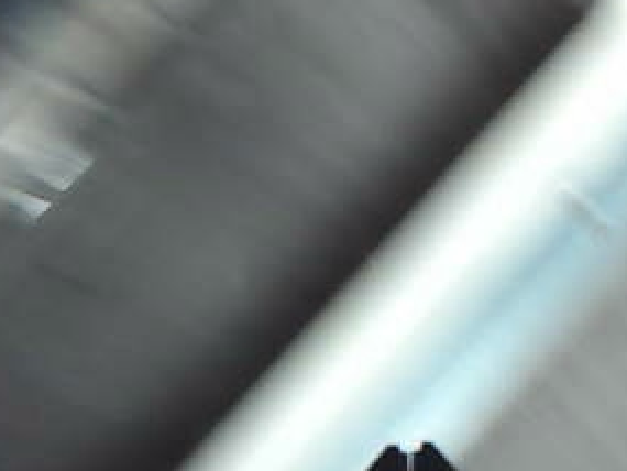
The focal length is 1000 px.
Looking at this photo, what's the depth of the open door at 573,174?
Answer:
30.0 cm
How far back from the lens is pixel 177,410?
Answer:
30.0 cm
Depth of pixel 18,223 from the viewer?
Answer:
30.1 cm
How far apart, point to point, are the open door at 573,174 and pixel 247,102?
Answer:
10.1 cm
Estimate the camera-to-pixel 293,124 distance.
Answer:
30.1 cm
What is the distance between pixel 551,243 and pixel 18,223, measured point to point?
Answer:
15.7 cm
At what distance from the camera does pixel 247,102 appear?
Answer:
30.1 cm
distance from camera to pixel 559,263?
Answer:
30.0 cm
